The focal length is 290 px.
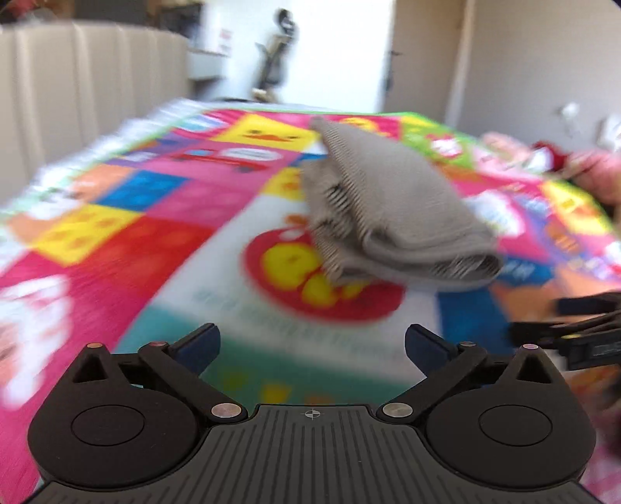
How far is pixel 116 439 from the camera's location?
42 millimetres

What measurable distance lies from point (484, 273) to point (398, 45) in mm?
2655

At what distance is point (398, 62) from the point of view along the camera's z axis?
2086 mm

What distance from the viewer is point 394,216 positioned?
0.650 feet

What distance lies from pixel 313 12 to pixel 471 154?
172.7cm

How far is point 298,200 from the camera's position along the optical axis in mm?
314

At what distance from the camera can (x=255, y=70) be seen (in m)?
1.760

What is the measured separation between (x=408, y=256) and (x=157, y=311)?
17.2cm

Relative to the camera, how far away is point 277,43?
1271 mm

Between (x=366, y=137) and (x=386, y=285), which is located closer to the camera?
(x=386, y=285)

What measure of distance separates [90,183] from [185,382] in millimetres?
389

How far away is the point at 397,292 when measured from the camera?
21.6cm

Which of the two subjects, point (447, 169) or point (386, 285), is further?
point (447, 169)

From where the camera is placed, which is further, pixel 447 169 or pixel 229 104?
pixel 229 104

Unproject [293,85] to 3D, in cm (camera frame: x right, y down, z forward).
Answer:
(-12.0, -123.9, 183.4)

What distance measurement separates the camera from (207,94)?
1832mm

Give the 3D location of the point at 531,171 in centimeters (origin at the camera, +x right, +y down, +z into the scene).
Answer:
(58.2, -22.6, 57.7)

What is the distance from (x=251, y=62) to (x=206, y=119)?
1.586 m

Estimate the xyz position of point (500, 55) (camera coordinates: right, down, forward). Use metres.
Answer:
(1.545, -1.635, 1.532)

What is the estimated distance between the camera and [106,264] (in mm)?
192

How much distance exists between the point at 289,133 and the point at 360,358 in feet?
1.833

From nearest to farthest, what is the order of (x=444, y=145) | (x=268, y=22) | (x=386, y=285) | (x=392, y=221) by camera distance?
(x=392, y=221)
(x=386, y=285)
(x=444, y=145)
(x=268, y=22)

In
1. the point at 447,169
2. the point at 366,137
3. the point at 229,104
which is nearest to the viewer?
the point at 366,137
